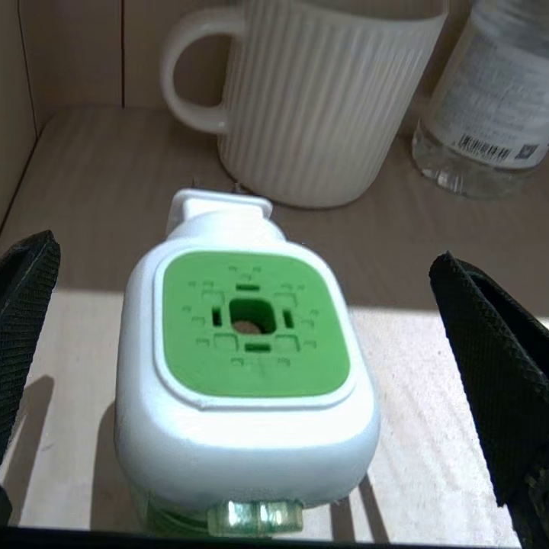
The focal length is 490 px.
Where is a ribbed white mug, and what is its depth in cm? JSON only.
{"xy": [328, 59], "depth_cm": 19.7}
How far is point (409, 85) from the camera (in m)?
0.22
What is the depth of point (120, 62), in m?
0.28
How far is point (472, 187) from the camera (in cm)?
26.7
